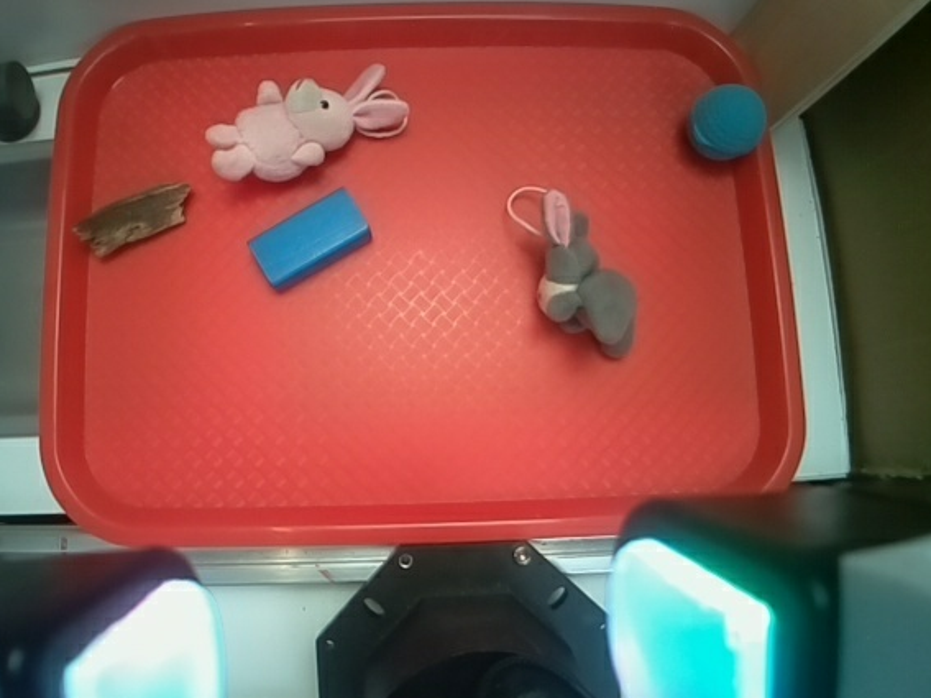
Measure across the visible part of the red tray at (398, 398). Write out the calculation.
Physical size ≈ 43.3 cm
Edges: (48, 281), (787, 267)
Size in the image = √((787 − 48)² + (281 − 267)²) = 739 px
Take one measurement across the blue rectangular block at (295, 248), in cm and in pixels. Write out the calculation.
Physical size ≈ 6.5 cm
Edges: (261, 268), (359, 212)
Size in the image = √((359 − 261)² + (268 − 212)²) = 113 px
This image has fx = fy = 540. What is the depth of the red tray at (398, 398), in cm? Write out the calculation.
Depth = focal length × physical size ÷ size in the image = 540 × 43.3 ÷ 739 = 31.6 cm
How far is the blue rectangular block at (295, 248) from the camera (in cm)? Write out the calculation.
Depth = focal length × physical size ÷ size in the image = 540 × 6.5 ÷ 113 = 31.1 cm
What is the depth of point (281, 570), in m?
0.310
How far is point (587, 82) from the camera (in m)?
0.333
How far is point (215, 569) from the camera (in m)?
0.308
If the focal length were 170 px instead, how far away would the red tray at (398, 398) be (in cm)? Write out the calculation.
Depth = focal length × physical size ÷ size in the image = 170 × 43.3 ÷ 739 = 10.0 cm
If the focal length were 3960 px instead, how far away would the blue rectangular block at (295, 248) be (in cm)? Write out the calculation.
Depth = focal length × physical size ÷ size in the image = 3960 × 6.5 ÷ 113 = 227.8 cm
